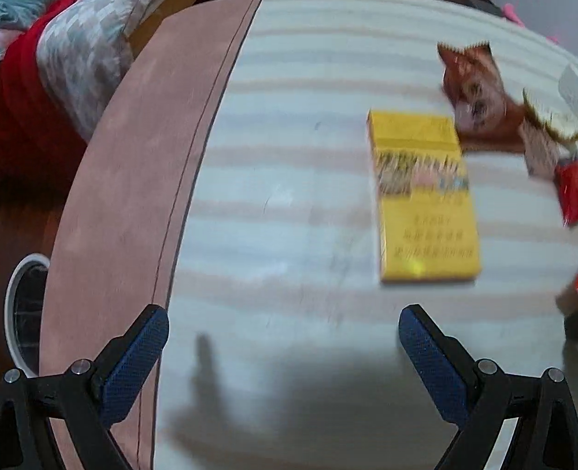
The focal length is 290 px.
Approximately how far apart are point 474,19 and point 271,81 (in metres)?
0.265

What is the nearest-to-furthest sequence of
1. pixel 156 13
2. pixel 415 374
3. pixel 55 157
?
pixel 415 374
pixel 156 13
pixel 55 157

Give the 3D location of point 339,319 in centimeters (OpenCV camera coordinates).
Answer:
(2.5, 4.2, 13.3)

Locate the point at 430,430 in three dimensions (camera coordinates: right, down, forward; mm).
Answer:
(74, 102, 107)

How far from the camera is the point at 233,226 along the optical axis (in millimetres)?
155

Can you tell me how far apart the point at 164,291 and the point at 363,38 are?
24.7 centimetres

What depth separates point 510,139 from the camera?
0.465ft

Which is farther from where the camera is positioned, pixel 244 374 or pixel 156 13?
pixel 156 13

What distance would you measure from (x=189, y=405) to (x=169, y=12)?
60.0 cm

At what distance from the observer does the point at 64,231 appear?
0.175 metres

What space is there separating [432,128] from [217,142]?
5.35 inches

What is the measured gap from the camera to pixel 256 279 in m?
0.145

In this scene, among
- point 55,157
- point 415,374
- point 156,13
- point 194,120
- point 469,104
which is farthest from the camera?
point 55,157

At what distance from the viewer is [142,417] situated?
0.127 m

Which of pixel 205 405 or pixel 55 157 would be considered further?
pixel 55 157

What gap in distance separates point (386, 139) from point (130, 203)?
0.556 ft

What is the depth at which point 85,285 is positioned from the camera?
158mm

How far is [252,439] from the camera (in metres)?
0.118

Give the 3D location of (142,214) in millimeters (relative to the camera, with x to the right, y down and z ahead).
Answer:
(-95, -12, 167)

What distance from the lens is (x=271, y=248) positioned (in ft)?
0.487

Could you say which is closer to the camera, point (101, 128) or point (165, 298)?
point (165, 298)

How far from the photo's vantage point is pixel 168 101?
19.8 cm

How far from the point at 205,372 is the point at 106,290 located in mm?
85
